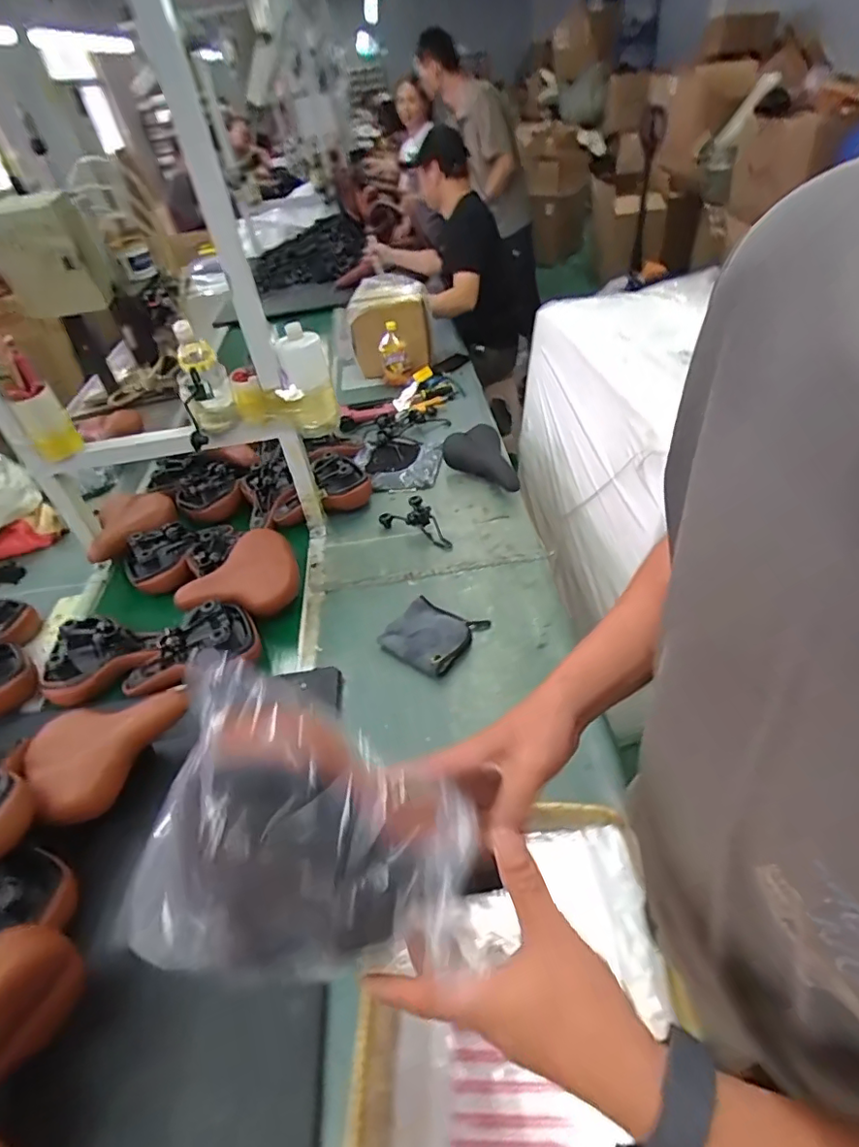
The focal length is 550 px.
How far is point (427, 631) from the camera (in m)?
1.039
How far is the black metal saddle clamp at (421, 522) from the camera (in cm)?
129.5
